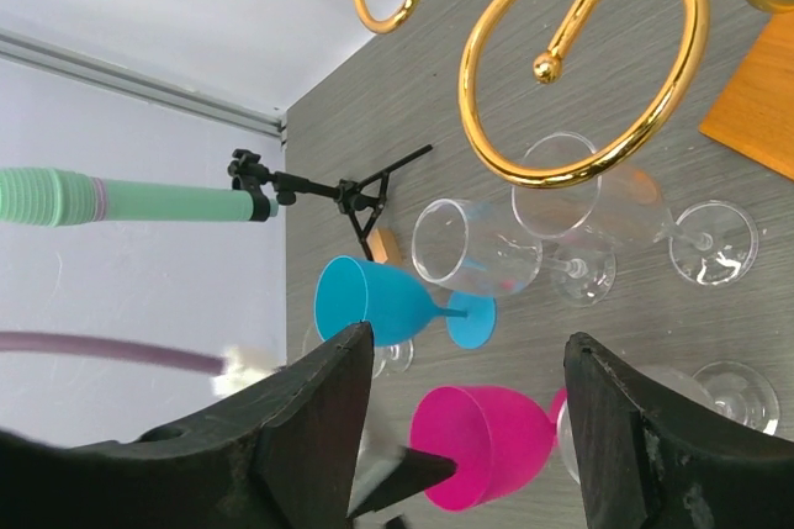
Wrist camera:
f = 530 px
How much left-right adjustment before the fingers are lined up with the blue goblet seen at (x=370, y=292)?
Close to 3.4 in left.
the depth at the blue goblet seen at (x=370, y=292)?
Roughly 17.5 in.
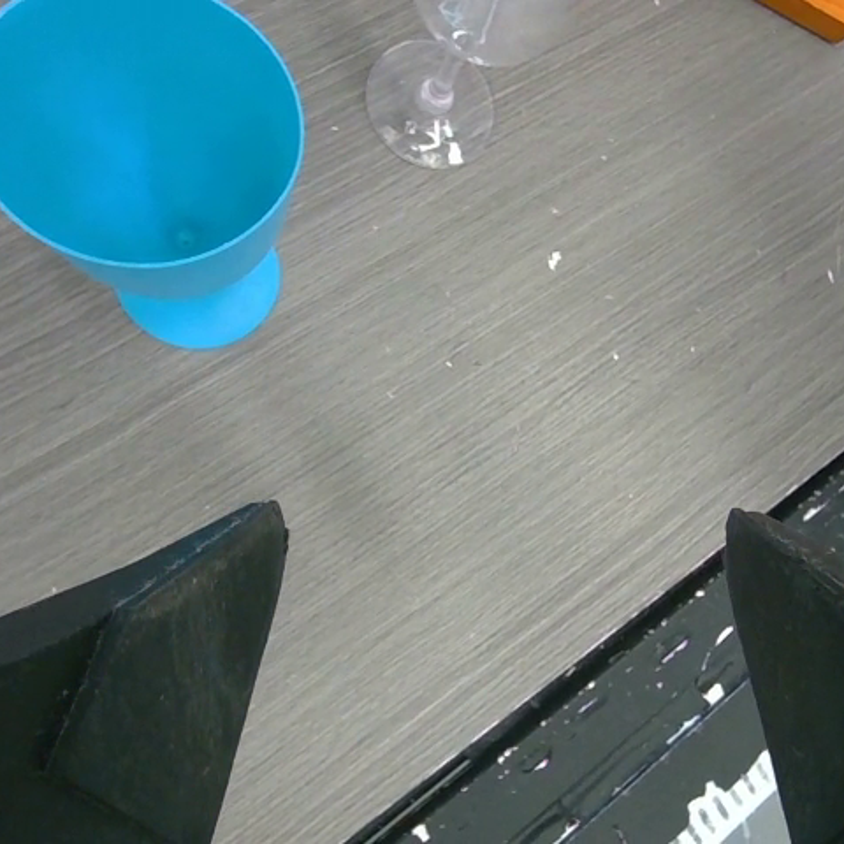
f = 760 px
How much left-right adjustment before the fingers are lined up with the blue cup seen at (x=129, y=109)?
Close to 5.0 in left.
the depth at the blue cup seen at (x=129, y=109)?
Roughly 10.1 in.
